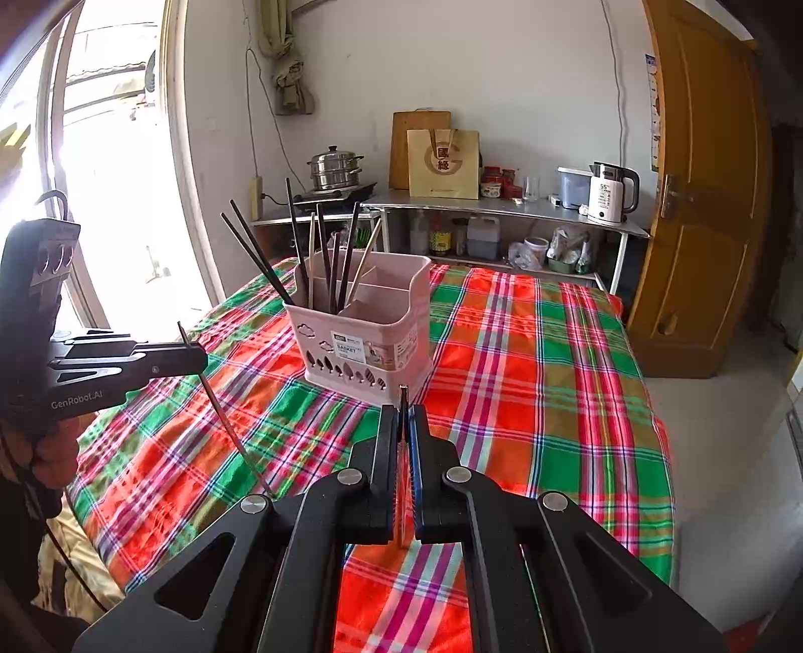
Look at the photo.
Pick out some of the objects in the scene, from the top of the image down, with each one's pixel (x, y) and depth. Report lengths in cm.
1. beige paper bag: [442, 162]; 118.4 cm
2. wooden cutting board: [398, 178]; 148.9 cm
3. clear plastic container: [575, 184]; 106.7 cm
4. white electric kettle: [607, 191]; 85.3 cm
5. pink plastic basket: [379, 343]; 28.9 cm
6. plaid tablecloth: [537, 387]; 33.9 cm

